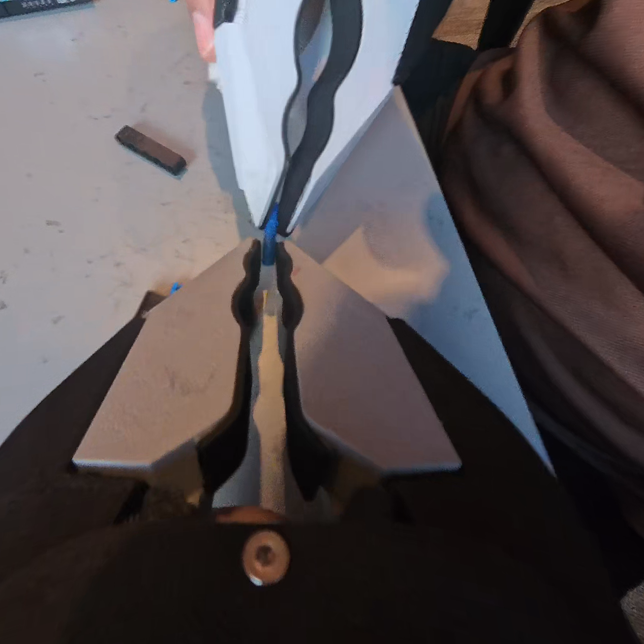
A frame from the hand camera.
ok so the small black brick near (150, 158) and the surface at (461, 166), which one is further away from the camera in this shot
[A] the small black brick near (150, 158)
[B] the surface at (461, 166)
[B] the surface at (461, 166)
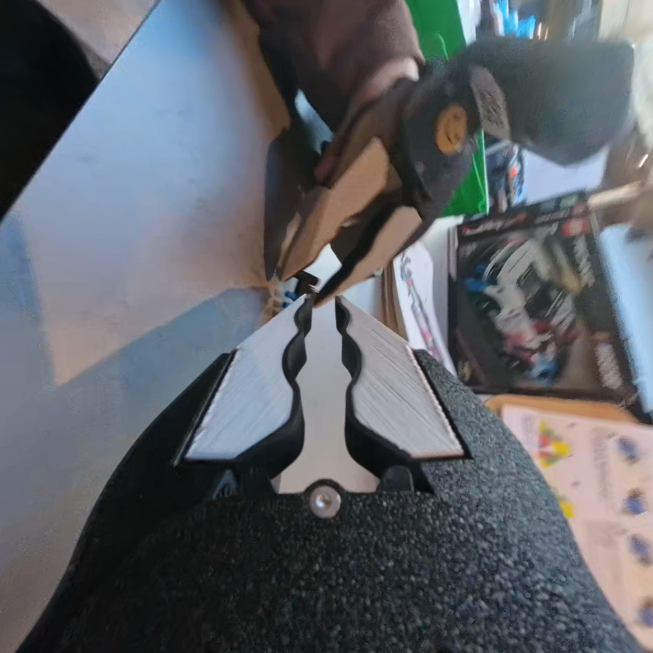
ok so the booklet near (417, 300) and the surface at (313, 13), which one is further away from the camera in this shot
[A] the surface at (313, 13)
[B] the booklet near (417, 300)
[B] the booklet near (417, 300)
